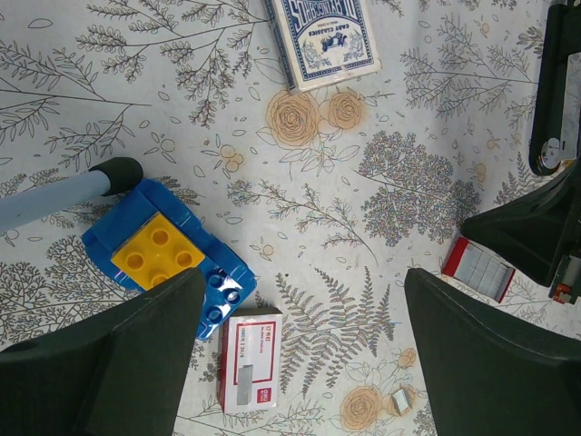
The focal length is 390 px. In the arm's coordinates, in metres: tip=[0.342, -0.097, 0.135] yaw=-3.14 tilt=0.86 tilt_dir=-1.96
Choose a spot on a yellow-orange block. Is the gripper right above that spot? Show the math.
Yellow-orange block: at (159, 252)
Where the gripper would land: (233, 232)
Error right in the picture ≈ -0.049 m
Error up in the picture ≈ 0.000 m
Picture right, in the arm's axes = (cos(yaw), sin(yaw)) = (cos(-3.14), sin(-3.14)) = (-1.000, -0.002)
Picture up, in the arm's axes = (-sin(yaw), cos(yaw)) = (0.002, -1.000)
Move = error right × picture right + error up × picture up = -0.049 × (-1.000, -0.002) + 0.000 × (0.002, -1.000) = (0.049, 0.000) m
New position = tip + move = (0.342, -0.097) + (0.049, 0.000) = (0.391, -0.097) m
Length of the move = √(0.049² + 0.000²) = 0.049 m
Lined up (within 0.02 m)? 0.049 ≥ 0.02, so no
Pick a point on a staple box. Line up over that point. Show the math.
Staple box: at (252, 324)
Where the gripper would land: (233, 232)
Error right in the picture ≈ 0.009 m
Error up in the picture ≈ -0.060 m
Picture right, in the arm's axes = (cos(yaw), sin(yaw)) = (cos(-3.14), sin(-3.14)) = (-1.000, -0.002)
Picture up, in the arm's axes = (-sin(yaw), cos(yaw)) = (0.002, -1.000)
Move = error right × picture right + error up × picture up = 0.009 × (-1.000, -0.002) + (-0.060) × (0.002, -1.000) = (-0.009, 0.060) m
New position = tip + move = (0.342, -0.097) + (-0.009, 0.060) = (0.333, -0.037) m
Length of the move = √((-0.009)² + 0.060²) = 0.061 m
Lined up already (within 0.02 m)? 0.061 ≥ 0.02, so no
